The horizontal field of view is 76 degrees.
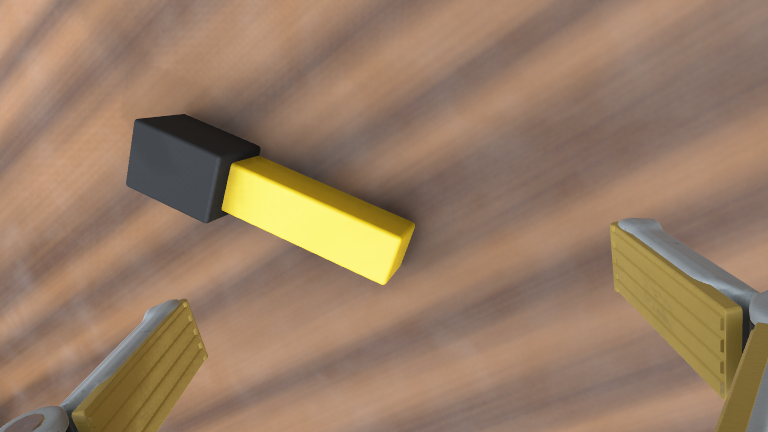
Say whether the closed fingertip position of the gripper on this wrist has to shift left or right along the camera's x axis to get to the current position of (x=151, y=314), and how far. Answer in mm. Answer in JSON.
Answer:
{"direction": "left", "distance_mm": 81}

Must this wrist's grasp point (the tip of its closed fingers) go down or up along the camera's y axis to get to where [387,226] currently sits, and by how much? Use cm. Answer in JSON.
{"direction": "up", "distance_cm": 2.2}

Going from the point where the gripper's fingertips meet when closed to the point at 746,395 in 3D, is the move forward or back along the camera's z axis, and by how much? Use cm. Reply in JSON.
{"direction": "back", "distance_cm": 8.8}

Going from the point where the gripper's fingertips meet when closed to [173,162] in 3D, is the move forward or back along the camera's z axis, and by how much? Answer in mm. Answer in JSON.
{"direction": "forward", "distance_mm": 64}

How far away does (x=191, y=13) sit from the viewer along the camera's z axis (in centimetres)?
25.2

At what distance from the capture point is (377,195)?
24.6 cm

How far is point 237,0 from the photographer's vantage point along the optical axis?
242 mm

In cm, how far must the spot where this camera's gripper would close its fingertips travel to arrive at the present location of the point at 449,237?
7.6

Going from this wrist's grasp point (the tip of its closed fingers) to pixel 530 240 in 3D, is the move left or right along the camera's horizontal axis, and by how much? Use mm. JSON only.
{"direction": "right", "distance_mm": 63}

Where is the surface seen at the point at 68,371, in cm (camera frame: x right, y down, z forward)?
(-22.7, 11.2, 35.7)

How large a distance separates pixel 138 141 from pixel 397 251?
0.444 ft

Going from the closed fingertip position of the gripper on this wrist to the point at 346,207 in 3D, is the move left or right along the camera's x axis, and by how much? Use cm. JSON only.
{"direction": "left", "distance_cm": 2.2}

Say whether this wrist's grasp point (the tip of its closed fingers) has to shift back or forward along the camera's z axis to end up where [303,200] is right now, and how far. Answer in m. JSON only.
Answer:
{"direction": "forward", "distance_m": 0.059}

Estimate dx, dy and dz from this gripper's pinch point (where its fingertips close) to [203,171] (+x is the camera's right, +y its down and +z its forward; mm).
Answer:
(-88, -47, 60)

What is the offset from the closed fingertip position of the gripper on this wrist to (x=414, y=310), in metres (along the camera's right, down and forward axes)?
(0.011, 0.022, 0.085)

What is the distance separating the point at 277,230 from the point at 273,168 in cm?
3.2

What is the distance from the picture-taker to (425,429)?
273mm

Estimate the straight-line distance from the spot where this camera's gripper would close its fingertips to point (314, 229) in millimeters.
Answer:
74

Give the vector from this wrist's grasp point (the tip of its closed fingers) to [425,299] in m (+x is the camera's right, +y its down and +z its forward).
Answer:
(0.017, 0.016, 0.081)

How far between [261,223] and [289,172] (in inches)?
1.17
